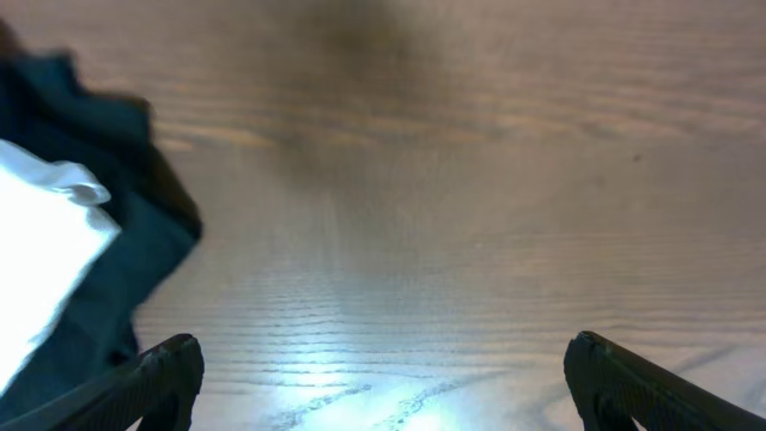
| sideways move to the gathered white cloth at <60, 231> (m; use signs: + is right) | -0.163 |
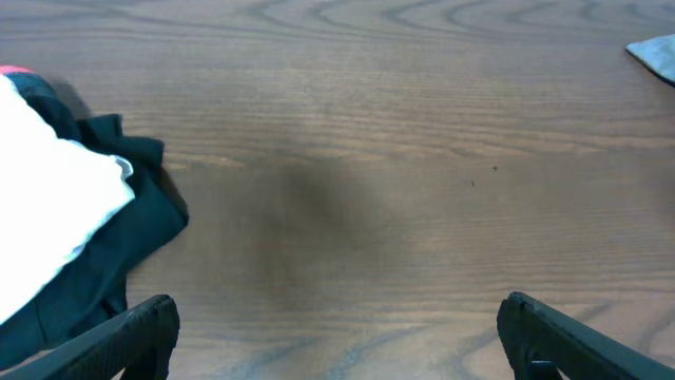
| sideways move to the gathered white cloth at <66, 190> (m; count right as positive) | -0.205 |
